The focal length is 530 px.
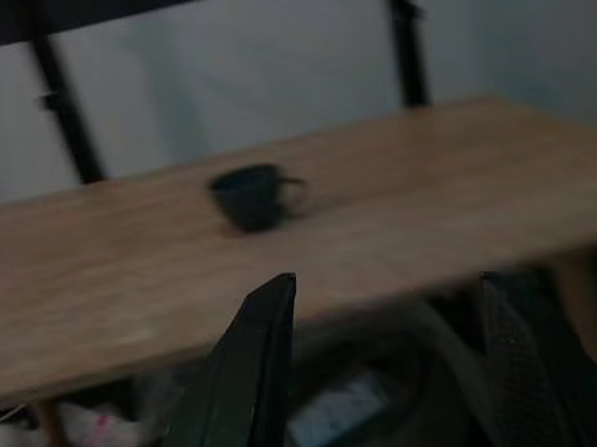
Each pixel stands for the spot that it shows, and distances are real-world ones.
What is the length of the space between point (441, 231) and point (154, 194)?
55.7 centimetres

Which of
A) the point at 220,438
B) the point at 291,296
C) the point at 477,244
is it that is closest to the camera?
the point at 220,438

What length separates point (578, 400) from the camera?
0.224ft

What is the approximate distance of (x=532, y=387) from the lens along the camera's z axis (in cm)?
7.6

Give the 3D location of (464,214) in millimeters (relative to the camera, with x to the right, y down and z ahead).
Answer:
(163, -9, 507)

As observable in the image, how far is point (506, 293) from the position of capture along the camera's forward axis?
91 millimetres

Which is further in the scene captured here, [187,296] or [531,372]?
[187,296]

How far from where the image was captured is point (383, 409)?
751 millimetres

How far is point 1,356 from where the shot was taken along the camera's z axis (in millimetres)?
459

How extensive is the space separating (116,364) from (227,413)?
37.1 centimetres

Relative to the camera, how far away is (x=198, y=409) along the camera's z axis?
0.241ft

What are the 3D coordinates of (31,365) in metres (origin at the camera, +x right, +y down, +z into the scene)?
(-0.212, 0.113, 0.431)

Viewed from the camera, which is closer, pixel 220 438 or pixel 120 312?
pixel 220 438

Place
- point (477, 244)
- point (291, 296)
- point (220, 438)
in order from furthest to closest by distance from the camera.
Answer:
1. point (477, 244)
2. point (291, 296)
3. point (220, 438)

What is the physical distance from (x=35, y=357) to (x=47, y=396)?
48 millimetres

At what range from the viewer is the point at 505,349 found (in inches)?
3.50

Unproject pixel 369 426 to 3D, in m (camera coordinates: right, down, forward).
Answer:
(0.101, 0.288, 0.739)

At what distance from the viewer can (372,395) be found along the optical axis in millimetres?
747

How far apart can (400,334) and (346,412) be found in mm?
172

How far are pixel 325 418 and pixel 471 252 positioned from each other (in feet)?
1.32

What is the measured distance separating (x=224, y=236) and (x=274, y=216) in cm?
6.2

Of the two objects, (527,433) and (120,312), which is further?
(120,312)

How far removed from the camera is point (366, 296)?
40.5cm
